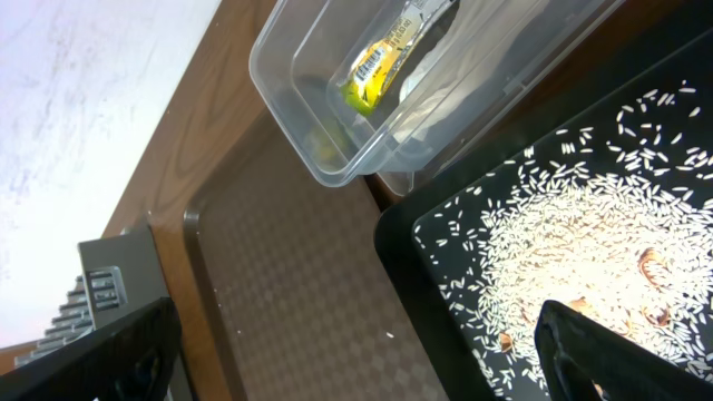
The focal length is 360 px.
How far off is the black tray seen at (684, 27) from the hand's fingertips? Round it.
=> The gap is 0.23 m.
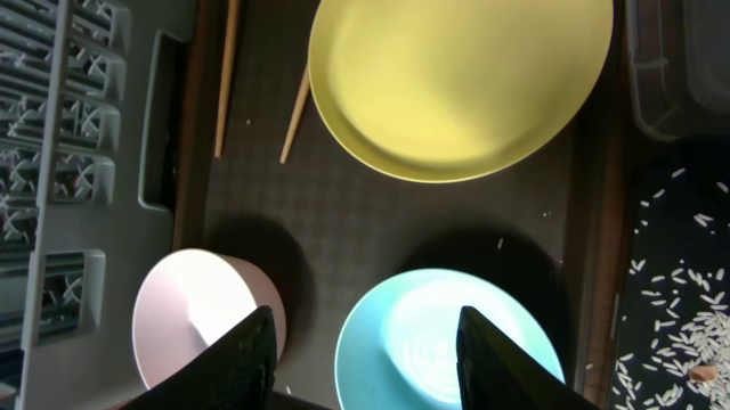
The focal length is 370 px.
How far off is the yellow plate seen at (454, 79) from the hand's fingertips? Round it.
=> The gap is 0.20 m.
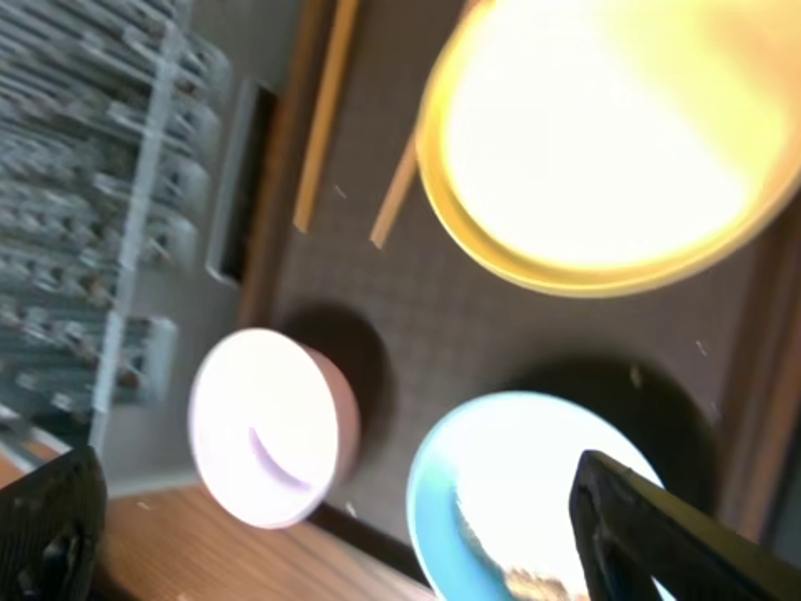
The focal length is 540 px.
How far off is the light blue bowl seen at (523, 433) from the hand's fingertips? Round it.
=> The gap is 0.20 m.
